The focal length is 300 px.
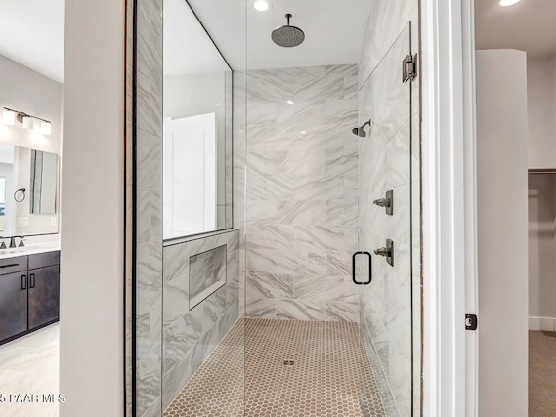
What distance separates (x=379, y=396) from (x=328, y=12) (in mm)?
2533

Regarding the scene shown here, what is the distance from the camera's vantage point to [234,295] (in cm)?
248

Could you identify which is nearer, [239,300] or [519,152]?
[519,152]

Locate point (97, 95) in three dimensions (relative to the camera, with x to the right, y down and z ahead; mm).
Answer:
(-681, -428, 1157)

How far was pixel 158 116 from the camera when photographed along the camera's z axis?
1.28 meters

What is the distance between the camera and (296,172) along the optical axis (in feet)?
10.0

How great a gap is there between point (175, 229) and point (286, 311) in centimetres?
193

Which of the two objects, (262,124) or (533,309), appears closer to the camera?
(533,309)

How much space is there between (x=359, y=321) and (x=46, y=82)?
4000 mm

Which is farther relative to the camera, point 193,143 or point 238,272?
point 238,272

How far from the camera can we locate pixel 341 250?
298cm

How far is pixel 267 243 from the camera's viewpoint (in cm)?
311

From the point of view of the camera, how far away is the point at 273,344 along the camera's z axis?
2.48 meters

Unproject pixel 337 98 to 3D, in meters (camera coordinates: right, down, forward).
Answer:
(0.59, -1.09, 2.98)

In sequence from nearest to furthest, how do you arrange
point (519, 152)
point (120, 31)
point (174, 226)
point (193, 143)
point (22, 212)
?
point (519, 152) < point (120, 31) < point (174, 226) < point (193, 143) < point (22, 212)

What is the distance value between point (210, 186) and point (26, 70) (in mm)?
2550

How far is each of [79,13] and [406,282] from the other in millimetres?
1596

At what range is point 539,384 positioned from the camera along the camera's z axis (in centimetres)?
171

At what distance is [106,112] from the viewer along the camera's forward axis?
3.77 ft

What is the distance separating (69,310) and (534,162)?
10.6ft

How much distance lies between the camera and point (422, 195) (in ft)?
3.08

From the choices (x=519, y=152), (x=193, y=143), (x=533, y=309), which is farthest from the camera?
(x=533, y=309)

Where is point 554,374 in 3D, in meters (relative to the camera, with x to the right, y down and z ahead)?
(1.66, 1.00, 1.79)
